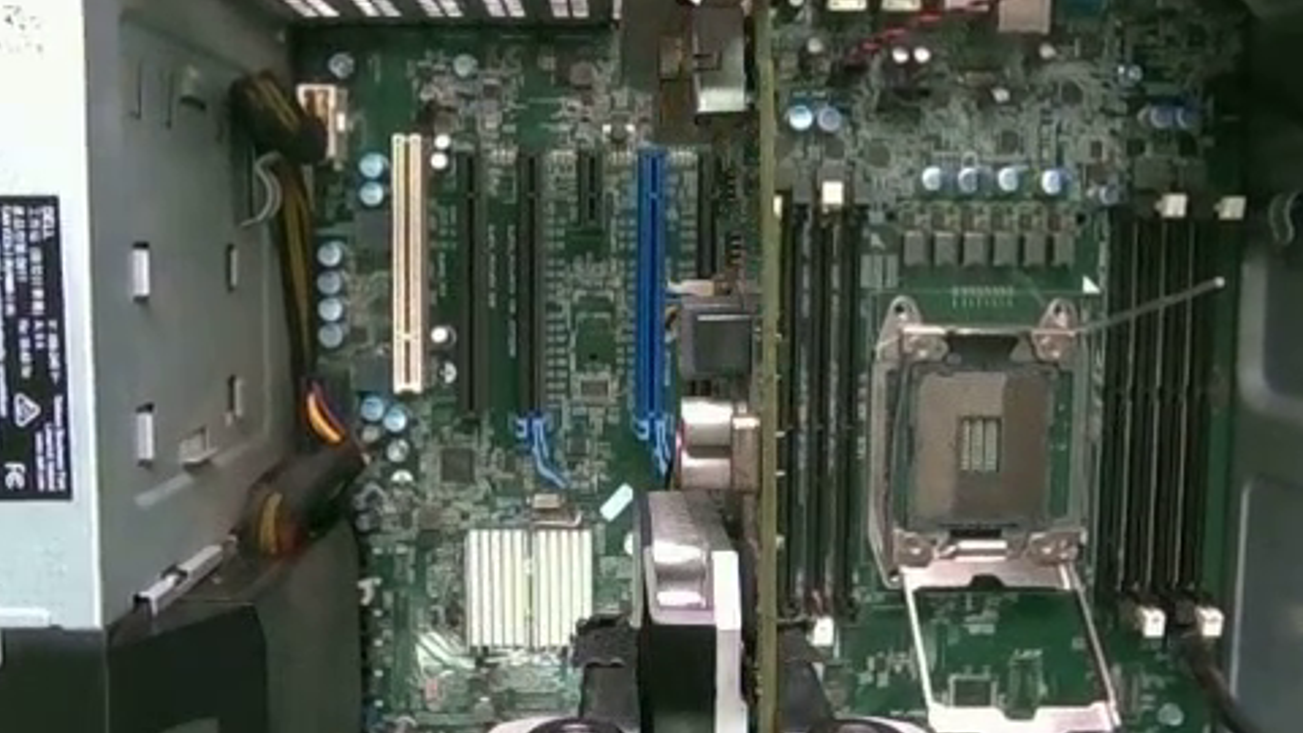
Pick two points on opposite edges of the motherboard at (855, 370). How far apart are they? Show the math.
Real size ≈ 31.6 cm
Endpoints: (324, 370), (1228, 370)
Apparent size = 1228 - 324 = 904 px
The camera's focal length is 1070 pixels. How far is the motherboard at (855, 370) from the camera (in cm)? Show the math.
Distance = focal length * real size / apparent size = 1070 * 31.6 / 904 = 37.4 cm
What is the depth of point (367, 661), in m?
0.375
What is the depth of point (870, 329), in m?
0.371
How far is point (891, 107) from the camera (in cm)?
36.5
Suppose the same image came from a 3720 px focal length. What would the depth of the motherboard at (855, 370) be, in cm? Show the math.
Distance = focal length * real size / apparent size = 3720 * 31.6 / 904 = 130.0 cm
